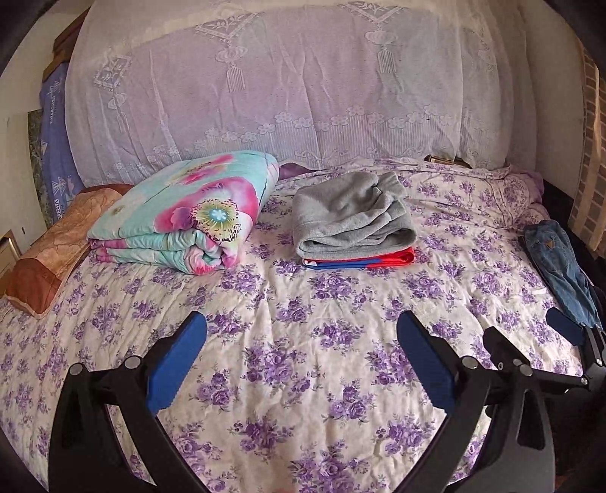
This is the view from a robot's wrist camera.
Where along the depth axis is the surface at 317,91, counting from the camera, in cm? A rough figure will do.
About 57 centimeters.
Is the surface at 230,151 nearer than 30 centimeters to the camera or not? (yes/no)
No.
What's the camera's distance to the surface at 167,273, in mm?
About 405 millimeters.
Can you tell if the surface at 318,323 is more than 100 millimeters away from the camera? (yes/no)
Yes.
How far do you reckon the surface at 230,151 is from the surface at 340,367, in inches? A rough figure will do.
About 27 inches.
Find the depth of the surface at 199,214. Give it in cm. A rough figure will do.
About 37 centimeters.
